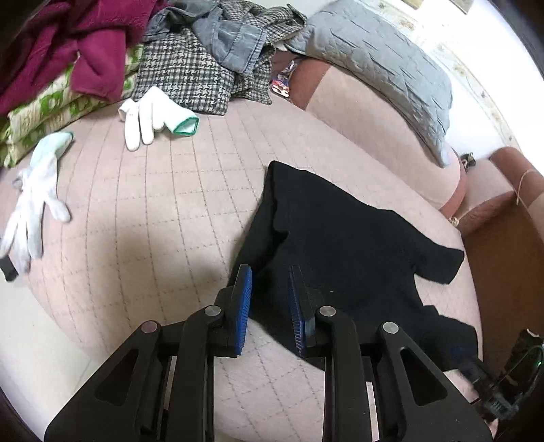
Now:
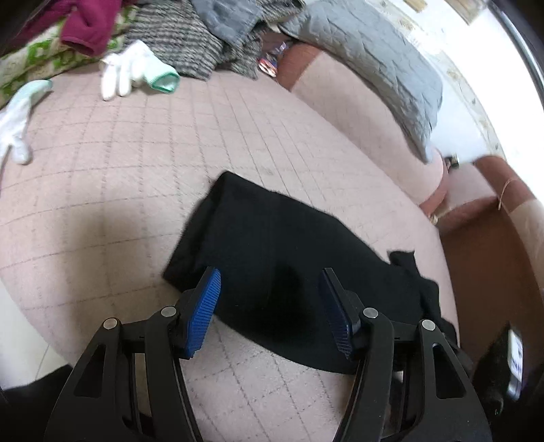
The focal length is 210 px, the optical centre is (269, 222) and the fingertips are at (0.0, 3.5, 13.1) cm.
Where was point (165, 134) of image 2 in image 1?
[194, 182]
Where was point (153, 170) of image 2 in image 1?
[190, 222]
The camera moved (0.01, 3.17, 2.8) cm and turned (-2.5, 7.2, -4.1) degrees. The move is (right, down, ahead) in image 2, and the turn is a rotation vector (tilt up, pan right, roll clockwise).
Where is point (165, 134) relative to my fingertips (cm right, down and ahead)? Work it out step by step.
In image 1: (194, 182)
Lens distortion: too large to triangulate
Estimated depth ~ 19.6 cm
Right of the camera ~ -11.5 cm
Down from the camera ~ -9.7 cm
From the fingertips = (right, down, depth) - fingertips = (-11.5, -9.7, 19.6) - (0.0, 3.5, 13.1) = (-11.5, -13.2, 6.5) cm
Between the fingers? no
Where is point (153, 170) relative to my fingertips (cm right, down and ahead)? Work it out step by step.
In image 1: (190, 222)
Lens distortion: too large to triangulate
Estimated depth ~ 16.6 cm
Right of the camera ~ -10.6 cm
Down from the camera ~ -4.7 cm
From the fingertips = (right, down, depth) - fingertips = (-10.6, -4.7, 16.6) - (0.0, 3.5, 13.1) = (-10.6, -8.2, 3.5) cm
Between the fingers? no
